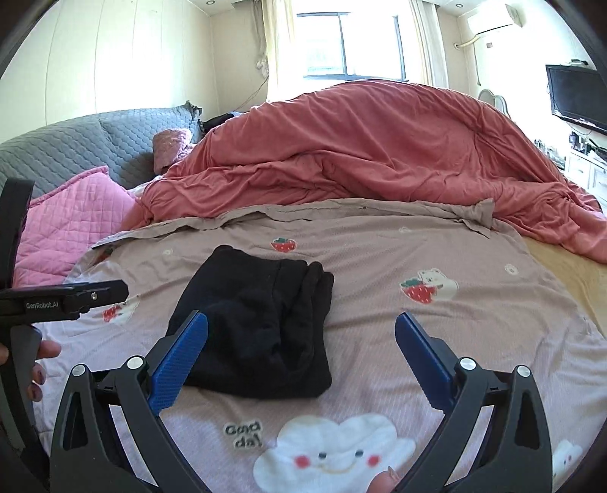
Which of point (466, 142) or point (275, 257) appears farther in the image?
point (466, 142)

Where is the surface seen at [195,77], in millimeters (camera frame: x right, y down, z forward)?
(-1157, -1898, 1839)

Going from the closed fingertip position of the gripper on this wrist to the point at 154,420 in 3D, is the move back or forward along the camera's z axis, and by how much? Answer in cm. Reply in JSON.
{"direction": "back", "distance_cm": 8.9}

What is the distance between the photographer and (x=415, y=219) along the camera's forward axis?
1.711ft

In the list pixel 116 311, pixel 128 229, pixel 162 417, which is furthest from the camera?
pixel 128 229

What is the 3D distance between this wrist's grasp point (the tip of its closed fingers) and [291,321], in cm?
14.3

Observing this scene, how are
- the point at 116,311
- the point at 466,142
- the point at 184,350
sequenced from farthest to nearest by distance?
the point at 466,142 → the point at 116,311 → the point at 184,350

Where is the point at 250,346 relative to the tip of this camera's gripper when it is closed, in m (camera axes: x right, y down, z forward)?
(-0.055, 0.066, 0.099)

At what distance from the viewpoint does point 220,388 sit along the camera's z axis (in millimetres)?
214

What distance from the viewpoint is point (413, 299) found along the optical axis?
12.50 inches

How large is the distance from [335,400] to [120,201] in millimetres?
945

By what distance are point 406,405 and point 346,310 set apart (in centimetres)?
16.8

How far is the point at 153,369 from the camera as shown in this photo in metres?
0.063

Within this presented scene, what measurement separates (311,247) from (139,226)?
0.695 metres

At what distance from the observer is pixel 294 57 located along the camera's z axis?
215.8cm

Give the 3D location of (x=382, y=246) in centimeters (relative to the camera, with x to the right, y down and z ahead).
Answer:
(16.7, -0.6, 46.2)

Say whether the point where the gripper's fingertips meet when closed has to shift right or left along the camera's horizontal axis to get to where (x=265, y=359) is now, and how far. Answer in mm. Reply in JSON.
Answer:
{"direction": "left", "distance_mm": 36}

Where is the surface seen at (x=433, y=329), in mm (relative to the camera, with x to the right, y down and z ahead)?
(178, 107, 264)

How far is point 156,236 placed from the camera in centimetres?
59.4

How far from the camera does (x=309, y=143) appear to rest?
61.4 cm

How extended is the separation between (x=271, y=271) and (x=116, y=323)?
12.88 inches

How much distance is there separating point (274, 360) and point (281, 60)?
9.989 ft

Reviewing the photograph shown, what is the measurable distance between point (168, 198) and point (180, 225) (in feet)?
0.525

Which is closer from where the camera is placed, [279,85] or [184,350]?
[184,350]

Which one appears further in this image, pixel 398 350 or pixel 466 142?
pixel 466 142

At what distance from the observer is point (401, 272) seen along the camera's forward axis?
0.380m

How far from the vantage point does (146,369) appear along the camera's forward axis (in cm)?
6.1
